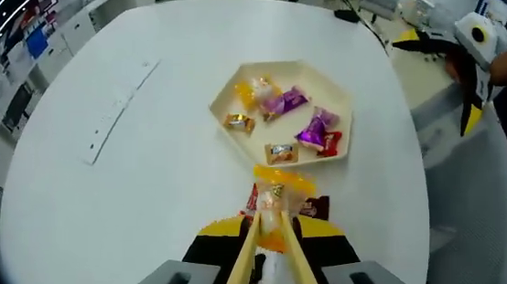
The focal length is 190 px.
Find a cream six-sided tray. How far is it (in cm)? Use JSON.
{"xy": [325, 94], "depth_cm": 32.2}
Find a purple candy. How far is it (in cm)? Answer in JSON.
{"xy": [276, 106], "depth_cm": 28.6}
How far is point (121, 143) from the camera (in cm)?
26.2
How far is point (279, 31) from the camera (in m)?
0.46
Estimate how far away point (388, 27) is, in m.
2.40
